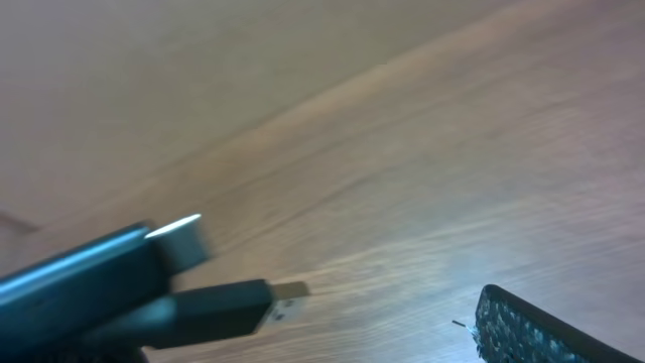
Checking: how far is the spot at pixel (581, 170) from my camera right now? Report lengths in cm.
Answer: 36.4 centimetres.
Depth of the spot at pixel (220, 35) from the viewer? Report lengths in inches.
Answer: 22.5 inches.
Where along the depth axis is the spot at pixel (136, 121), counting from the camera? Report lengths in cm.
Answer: 68.5 centimetres.
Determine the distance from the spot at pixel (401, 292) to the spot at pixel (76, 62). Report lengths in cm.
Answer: 66.4 centimetres.
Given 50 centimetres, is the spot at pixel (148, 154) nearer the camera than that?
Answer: No.
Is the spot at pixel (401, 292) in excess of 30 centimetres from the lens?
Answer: Yes.
